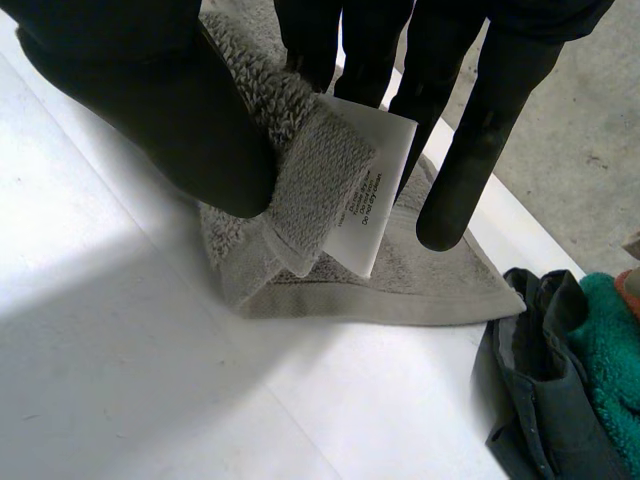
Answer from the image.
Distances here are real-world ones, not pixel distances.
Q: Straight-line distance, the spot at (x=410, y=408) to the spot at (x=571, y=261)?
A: Approximately 49.3 cm.
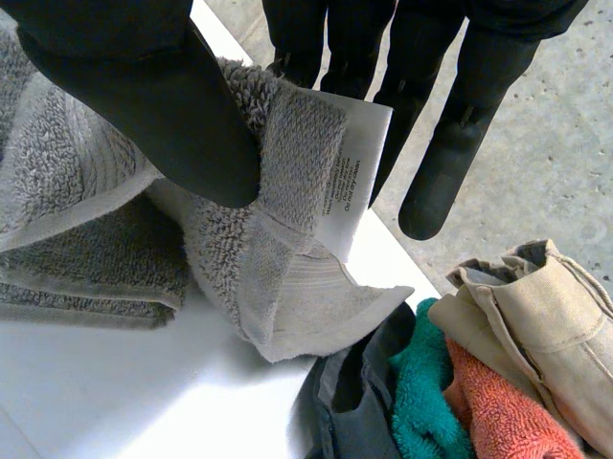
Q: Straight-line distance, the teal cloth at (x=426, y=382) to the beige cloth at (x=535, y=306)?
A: Approximately 8.7 cm.
